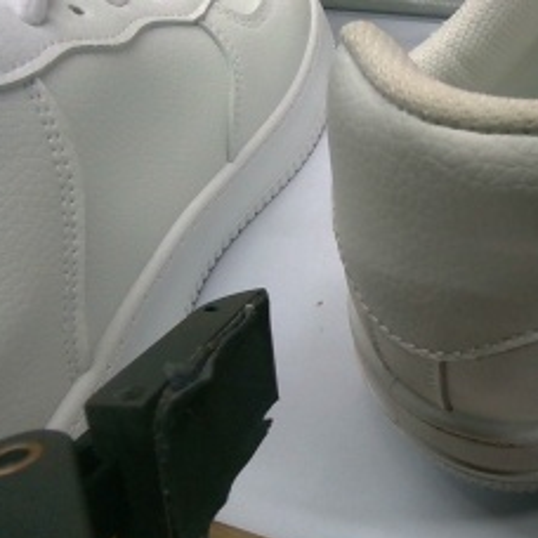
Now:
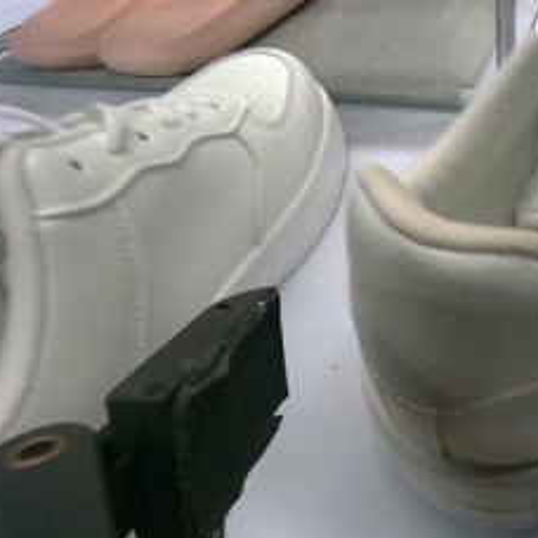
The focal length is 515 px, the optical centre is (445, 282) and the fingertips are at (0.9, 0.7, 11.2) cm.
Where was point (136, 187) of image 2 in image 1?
[64, 69]
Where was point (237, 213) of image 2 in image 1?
[203, 119]
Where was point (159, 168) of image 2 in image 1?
[97, 51]
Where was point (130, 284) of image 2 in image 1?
[60, 192]
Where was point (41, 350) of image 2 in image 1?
out of view
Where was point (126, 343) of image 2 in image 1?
[57, 265]
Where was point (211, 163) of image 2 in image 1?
[168, 55]
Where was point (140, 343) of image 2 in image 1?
[77, 266]
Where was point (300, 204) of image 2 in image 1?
[283, 116]
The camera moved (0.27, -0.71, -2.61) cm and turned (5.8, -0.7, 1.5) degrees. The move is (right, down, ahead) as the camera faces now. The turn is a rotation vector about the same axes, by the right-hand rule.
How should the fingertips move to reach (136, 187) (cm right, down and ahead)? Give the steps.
Match in image 1: (64, 69)
Lens distortion: small
Corrected for the turn = (64, 69) rotated by (-5.8, 0.7, -1.5) degrees = (82, 139)
Disparity in x = 82 − 136 = -54 px
Pixels from centre = 82 − 445 = -363 px
Depth = (focal length × move right − pixels from centre × move ahead) / disparity = (515 × 0.27 − (-363) × (-2.61)) / (-54) = (139.05 − 947.43) / (-54) = -808.38 / (-54) = 15.0 cm
Right of the camera = (x − centre x) × depth / focal length = (136 − 445) × 15.0 / 515 = -9.0 cm
Down from the camera = (y − centre y) × depth / focal length = (187 − 282) × 15.0 / 515 = -2.8 cm
Offset = (right, down, depth) − fingertips = (-9.0, -2.8, 15.0) − (0.9, 0.7, 11.2) = (-9.9, -3.5, 3.8) cm
Between the fingers? no
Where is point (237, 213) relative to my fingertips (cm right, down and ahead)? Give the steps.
Match in image 1: (203, 119)
Lens distortion: small
Corrected for the turn = (203, 119) rotated by (-5.8, 0.7, -1.5) degrees = (213, 182)
Disparity in y = 182 − 213 = -31 px
Pixels from centre = 182 − 282 = -100 px
Depth = (focal length × move down − pixels from centre × move ahead) / disparity = (515 × (-0.71) − (-100) × (-2.61)) / (-31) = (-365.65 − 261) / (-31) = -626.65 / (-31) = 20.2 cm
Right of the camera = (x − centre x) × depth / focal length = (237 − 445) × 20.2 / 515 = -8.2 cm
Down from the camera = (y − centre y) × depth / focal length = (213 − 282) × 20.2 / 515 = -2.7 cm
Offset = (right, down, depth) − fingertips = (-8.2, -2.7, 20.2) − (0.9, 0.7, 11.2) = (-9.1, -3.4, 9.0) cm
Between the fingers? no
